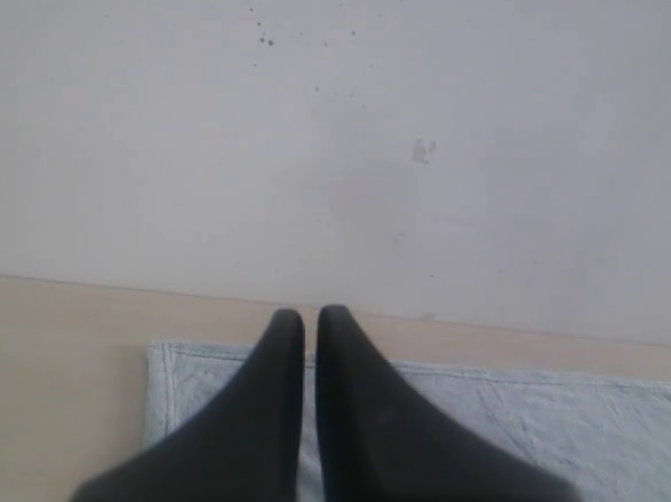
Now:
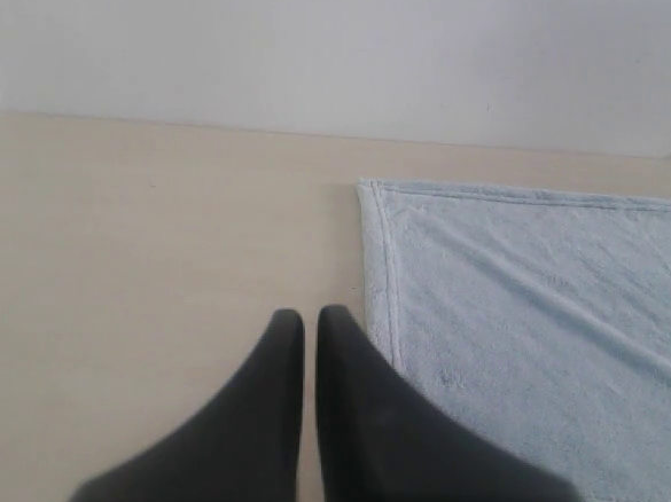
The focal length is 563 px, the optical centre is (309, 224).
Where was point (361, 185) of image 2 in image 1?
[152, 347]
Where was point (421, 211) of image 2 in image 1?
[208, 377]
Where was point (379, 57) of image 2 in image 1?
[179, 222]
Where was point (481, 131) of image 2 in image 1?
[271, 292]
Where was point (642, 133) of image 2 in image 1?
[400, 300]
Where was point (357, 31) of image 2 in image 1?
[159, 197]
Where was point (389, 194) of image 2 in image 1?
[179, 358]
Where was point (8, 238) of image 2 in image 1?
out of view
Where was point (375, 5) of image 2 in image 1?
[177, 177]
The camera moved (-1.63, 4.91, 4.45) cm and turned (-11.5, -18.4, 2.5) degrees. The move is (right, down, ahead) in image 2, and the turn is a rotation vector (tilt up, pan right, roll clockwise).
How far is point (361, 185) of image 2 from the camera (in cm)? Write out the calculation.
Same point in image 1: (152, 347)
Lens distortion: small
Corrected for the turn = (152, 347) rotated by (11.5, 18.4, -2.5) degrees = (341, 231)
Shift in y = 231 - 185 = 46 px
Pixels from centre = 231 - 224 = 7 px
Depth = (focal length * move down - pixels from centre * move ahead) / shift = (563 * 4.91 - 7 * 4.45) / 46 = (2764.33 - 31.15) / 46 = 2733.18 / 46 = 59.4 cm
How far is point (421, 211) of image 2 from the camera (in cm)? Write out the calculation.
Same point in image 1: (208, 377)
Lens distortion: small
Corrected for the turn = (208, 377) rotated by (11.5, 18.4, -2.5) degrees = (395, 259)
Shift in y = 259 - 211 = 48 px
Pixels from centre = 259 - 224 = 35 px
Depth = (focal length * move down - pixels from centre * move ahead) / shift = (563 * 4.91 - 35 * 4.45) / 48 = (2764.33 - 155.75) / 48 = 2608.58 / 48 = 54.3 cm
